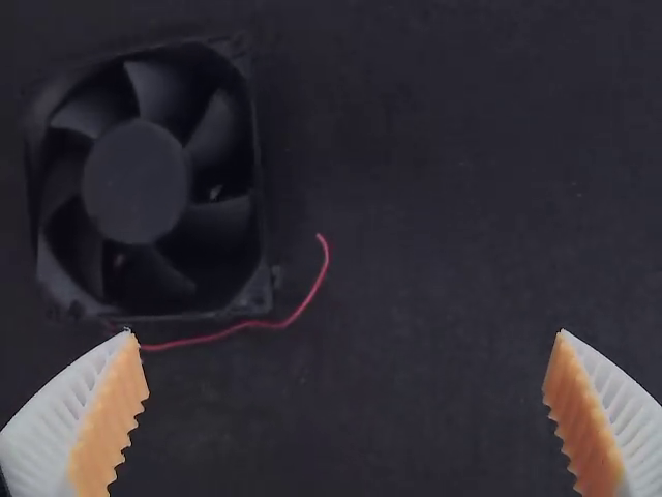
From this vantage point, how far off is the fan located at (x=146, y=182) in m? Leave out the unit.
0.184
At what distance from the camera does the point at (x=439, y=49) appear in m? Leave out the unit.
0.207
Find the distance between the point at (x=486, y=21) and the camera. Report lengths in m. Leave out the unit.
0.205
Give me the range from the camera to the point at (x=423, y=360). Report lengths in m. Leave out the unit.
0.224
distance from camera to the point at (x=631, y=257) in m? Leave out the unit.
0.217
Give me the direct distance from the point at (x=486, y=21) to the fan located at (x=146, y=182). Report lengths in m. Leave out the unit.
0.145
